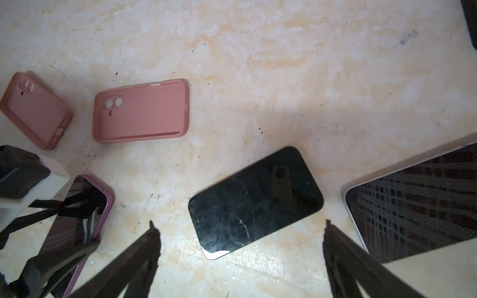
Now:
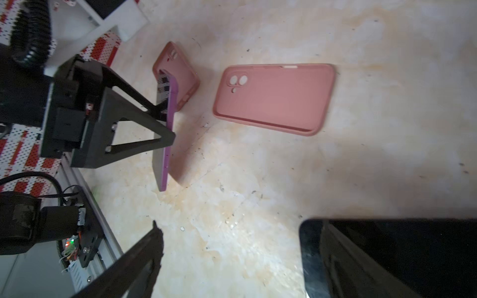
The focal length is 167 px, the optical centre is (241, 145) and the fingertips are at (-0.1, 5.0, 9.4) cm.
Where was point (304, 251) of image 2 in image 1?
[194, 220]
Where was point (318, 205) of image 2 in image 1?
[198, 183]
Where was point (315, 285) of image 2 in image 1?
[205, 239]
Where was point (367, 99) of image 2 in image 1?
[210, 101]
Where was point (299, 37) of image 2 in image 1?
[157, 59]
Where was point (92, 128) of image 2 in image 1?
out of view
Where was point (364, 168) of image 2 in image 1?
[218, 147]
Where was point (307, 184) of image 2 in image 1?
[188, 172]
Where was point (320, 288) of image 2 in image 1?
[209, 240]
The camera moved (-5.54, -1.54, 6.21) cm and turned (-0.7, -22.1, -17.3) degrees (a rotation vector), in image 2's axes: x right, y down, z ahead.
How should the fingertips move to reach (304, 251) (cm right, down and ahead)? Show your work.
Match in image 1: (194, 220)
Lens distortion: small
Corrected for the turn = (194, 220) rotated by (0.7, 22.1, 17.3) degrees = (240, 207)
Disparity in x = 240 - 304 = -64 px
Pixels from centre = 240 - 241 = -1 px
Depth = (focal length × move right - pixels from centre × move ahead) / disparity = (167 × (-5.54) - (-1) × 6.21) / (-64) = (-925.18 - (-6.21)) / (-64) = -918.97 / (-64) = 14.4 cm
Right of the camera ≈ 5.4 cm
Down from the camera ≈ 8.6 cm
From the fingertips = (right, down, depth) - fingertips = (5.4, 8.6, 14.4) - (-0.1, 5.0, 9.4) = (5.5, 3.6, 5.0) cm
If I closed now, would that point be between the fingertips? no
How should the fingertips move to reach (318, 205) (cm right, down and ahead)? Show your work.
Match in image 1: (198, 183)
Lens distortion: small
Corrected for the turn = (198, 183) rotated by (0.7, 22.1, 17.3) degrees = (254, 175)
Disparity in x = 254 - 318 = -64 px
Pixels from centre = 254 - 241 = 13 px
Depth = (focal length × move right - pixels from centre × move ahead) / disparity = (167 × (-5.54) - 13 × 6.21) / (-64) = (-925.18 - 80.73) / (-64) = -1005.91 / (-64) = 15.7 cm
Right of the camera ≈ 7.3 cm
Down from the camera ≈ 5.3 cm
From the fingertips = (right, down, depth) - fingertips = (7.3, 5.3, 15.7) - (-0.1, 5.0, 9.4) = (7.4, 0.3, 6.3) cm
If I closed now, would that point be between the fingertips? no
